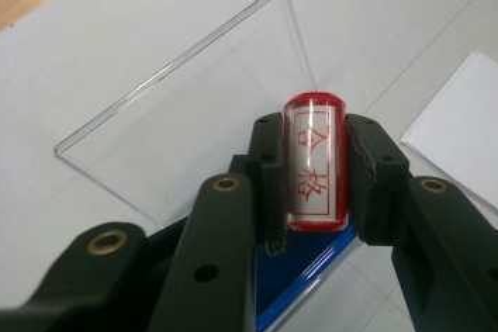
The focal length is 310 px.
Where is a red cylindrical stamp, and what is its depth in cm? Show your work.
Pixel: (314, 110)
Edges: (313, 92), (316, 229)
Apparent size = √((316 − 313)² + (229 − 92)²) = 137 px
True size ≈ 4.6 cm
Depth = focal length × true size ÷ apparent size = 310 × 4.6 ÷ 137 = 10.4 cm
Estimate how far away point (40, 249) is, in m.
0.21
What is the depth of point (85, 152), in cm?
23.1
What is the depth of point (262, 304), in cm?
17.8
